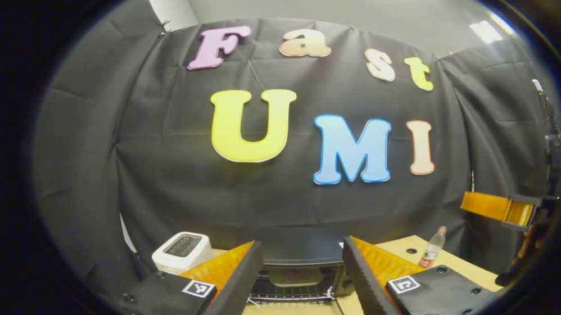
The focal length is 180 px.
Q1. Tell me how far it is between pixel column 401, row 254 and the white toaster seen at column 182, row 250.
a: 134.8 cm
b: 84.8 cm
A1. b

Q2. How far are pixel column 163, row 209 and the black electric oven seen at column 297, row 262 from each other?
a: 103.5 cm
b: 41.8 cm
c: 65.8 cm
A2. c

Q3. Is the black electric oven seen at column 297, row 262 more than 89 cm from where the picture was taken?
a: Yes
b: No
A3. b

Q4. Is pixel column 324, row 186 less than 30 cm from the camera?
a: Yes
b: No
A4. b

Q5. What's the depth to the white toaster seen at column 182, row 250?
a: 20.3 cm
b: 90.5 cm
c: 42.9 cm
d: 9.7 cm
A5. c

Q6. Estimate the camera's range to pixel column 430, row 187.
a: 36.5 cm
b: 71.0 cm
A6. b

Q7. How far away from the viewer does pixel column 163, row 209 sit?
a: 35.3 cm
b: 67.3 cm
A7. b

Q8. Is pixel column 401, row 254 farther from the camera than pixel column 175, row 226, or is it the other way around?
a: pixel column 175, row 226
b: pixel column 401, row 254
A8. a

